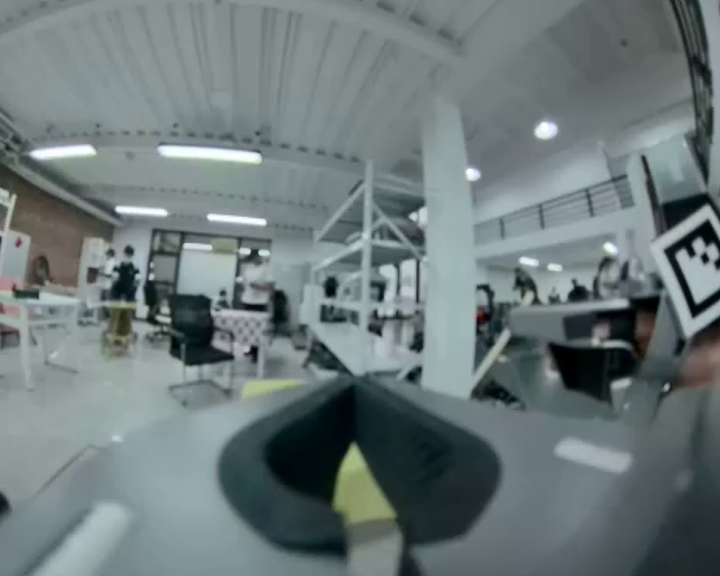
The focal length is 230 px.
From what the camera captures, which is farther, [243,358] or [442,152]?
[243,358]

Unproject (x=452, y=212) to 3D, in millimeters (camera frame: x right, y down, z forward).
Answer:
(599, -471, 1391)

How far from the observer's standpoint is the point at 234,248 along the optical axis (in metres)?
4.701

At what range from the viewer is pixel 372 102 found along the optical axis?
1798 millimetres

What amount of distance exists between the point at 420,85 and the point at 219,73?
69.26 inches

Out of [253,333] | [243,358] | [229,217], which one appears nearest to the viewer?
[253,333]

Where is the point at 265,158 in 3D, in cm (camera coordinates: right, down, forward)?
(-113.0, -153.8, 240.4)

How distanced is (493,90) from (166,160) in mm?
4213

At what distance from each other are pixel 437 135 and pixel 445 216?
624 millimetres

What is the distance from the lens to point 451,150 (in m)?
1.414

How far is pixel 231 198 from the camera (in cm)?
394.2

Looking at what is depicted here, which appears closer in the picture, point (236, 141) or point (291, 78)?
point (291, 78)

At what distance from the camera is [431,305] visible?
1.484m

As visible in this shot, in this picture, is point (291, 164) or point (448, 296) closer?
point (448, 296)

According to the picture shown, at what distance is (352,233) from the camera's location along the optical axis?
9.070 feet

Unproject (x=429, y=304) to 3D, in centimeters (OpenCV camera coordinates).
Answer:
(45.3, 11.0, 150.0)

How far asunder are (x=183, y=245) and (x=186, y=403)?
394.8 cm

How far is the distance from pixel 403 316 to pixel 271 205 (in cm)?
503.8

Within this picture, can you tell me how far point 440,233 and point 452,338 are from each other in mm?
656

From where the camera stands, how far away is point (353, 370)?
4.899ft

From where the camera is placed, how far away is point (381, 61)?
1.322 m

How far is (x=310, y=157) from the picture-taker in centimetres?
259.6

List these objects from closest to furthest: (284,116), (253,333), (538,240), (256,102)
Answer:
(256,102) < (284,116) < (253,333) < (538,240)
